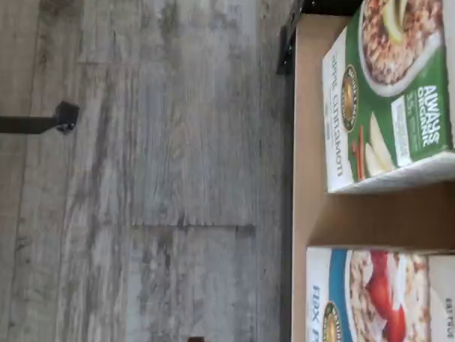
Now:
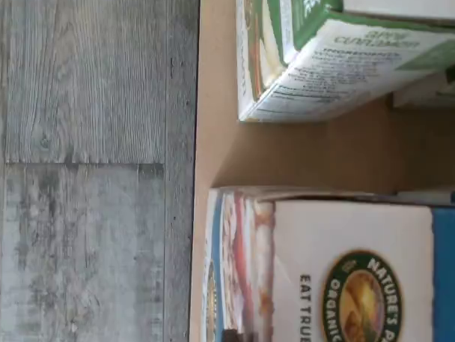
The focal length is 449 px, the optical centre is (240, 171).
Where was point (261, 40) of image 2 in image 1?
[368, 144]
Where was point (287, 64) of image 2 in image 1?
[400, 167]
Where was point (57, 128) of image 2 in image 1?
[172, 197]
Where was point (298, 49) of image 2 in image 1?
[413, 161]
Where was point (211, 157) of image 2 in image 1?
[306, 221]
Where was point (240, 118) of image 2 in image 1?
[329, 191]
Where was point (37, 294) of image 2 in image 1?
[154, 335]
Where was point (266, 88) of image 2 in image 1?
[372, 176]
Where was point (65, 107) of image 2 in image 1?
[178, 181]
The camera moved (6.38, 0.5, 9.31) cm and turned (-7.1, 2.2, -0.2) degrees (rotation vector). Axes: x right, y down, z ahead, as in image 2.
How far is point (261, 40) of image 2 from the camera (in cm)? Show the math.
Match in image 1: (368, 144)
Lens distortion: small
Without the rotation = (368, 144) rotated by (7.1, -2.2, 0.2) degrees = (352, 88)
Shift in x = 352 - 261 = 91 px
Pixels from centre = 352 - 240 = 112 px
Depth = (focal length * move right - pixels from centre * move ahead) / shift = (449 * 6.38 - 112 * 9.31) / 91 = (2864.62 - 1042.72) / 91 = 1821.9 / 91 = 20.0 cm
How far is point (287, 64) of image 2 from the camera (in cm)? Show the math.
Match in image 1: (400, 167)
Lens distortion: small
Without the rotation = (400, 167) rotated by (7.1, -2.2, 0.2) degrees = (382, 112)
Shift in x = 382 - 287 = 95 px
Pixels from centre = 382 - 240 = 142 px
Depth = (focal length * move right - pixels from centre * move ahead) / shift = (449 * 6.38 - 142 * 9.31) / 95 = (2864.62 - 1322.02) / 95 = 1542.6 / 95 = 16.2 cm
